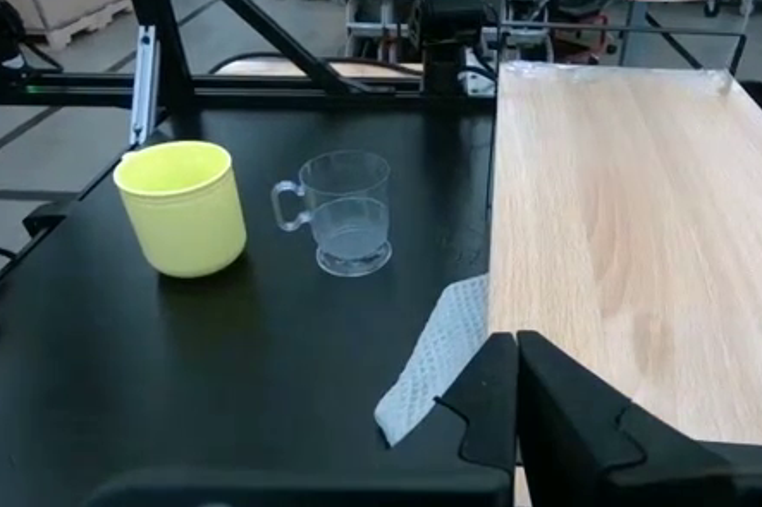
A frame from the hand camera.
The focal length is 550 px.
Actual length of the pale yellow handled mug at 159,169, please.
1) 11.5 centimeters
2) 20.0 centimeters
1
If you measured straight from the pale yellow handled mug at 159,169 to the handle at 286,186 with a ruler, what would you get?
1) 3.9 centimeters
2) 10.9 centimeters
3) 6.5 centimeters
2
Depth to the handle at 286,186, please.
1) 77.7 centimeters
2) 45.1 centimeters
3) 133.9 centimeters
4) 26.2 centimeters
2
How far off is the pale yellow handled mug at 159,169 from whoever took this picture?
1) 20.6 centimeters
2) 45.6 centimeters
3) 13.9 centimeters
4) 30.7 centimeters
2
